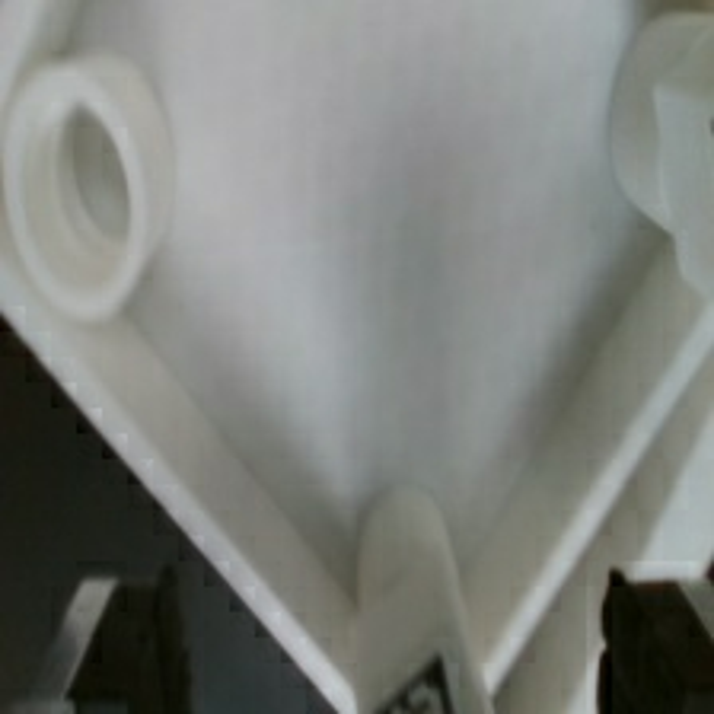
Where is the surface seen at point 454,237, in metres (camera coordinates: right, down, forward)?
(0.028, -0.020, 0.155)

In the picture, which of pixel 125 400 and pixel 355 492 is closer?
pixel 125 400

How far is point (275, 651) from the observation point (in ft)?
0.61

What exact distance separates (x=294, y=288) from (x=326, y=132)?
1.12 inches

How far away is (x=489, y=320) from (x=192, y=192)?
94 millimetres

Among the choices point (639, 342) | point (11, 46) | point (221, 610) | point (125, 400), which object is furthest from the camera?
point (221, 610)

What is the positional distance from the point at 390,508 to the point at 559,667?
0.06m

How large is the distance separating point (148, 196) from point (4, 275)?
0.121 ft

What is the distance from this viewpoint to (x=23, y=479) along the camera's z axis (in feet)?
0.55

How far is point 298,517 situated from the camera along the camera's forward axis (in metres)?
0.17

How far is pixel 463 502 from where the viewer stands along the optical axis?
0.17 meters

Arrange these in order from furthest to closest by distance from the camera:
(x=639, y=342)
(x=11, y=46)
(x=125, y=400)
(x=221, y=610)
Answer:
1. (x=221, y=610)
2. (x=639, y=342)
3. (x=125, y=400)
4. (x=11, y=46)

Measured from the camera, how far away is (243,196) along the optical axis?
0.15 metres

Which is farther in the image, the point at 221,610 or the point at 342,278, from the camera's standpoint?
the point at 221,610

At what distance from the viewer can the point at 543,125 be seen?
0.15m

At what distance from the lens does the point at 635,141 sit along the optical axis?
139 mm

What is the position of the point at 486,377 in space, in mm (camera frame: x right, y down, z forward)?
(41, 5, 165)

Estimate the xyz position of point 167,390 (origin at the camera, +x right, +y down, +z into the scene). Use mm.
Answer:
(-59, 7, 152)

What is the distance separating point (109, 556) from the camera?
17.5cm

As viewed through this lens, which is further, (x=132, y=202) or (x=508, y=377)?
(x=508, y=377)

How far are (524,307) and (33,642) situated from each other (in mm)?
183

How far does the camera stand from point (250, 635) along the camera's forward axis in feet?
0.61
